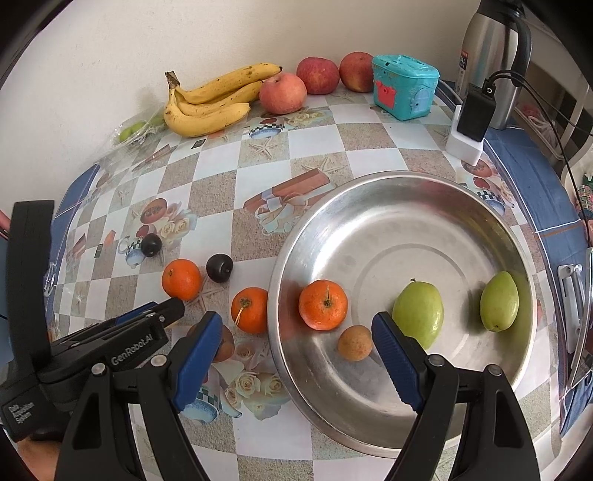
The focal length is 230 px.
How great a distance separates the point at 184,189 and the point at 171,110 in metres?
0.183

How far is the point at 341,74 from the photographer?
0.288m

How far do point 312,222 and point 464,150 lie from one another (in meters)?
0.225

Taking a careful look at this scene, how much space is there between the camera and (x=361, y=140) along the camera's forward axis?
24.8 centimetres

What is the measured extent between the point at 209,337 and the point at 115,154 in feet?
1.942

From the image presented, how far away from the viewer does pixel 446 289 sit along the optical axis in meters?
0.164

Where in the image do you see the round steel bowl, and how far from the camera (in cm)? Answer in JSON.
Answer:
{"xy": [408, 207], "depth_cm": 19.3}

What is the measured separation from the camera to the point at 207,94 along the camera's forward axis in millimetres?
299

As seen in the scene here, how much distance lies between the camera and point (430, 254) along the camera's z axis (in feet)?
0.589

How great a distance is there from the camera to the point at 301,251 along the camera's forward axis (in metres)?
0.176

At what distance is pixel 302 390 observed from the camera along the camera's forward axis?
129 millimetres

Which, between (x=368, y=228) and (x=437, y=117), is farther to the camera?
(x=437, y=117)

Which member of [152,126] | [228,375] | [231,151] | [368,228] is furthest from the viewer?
[152,126]

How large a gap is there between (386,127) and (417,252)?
0.186 m

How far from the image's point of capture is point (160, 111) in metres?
0.329

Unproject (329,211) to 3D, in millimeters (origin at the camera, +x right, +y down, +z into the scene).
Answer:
(28, -35, 183)

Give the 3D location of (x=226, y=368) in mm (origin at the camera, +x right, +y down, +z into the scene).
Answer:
(-59, 97, 170)

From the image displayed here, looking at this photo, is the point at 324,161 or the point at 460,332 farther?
the point at 324,161
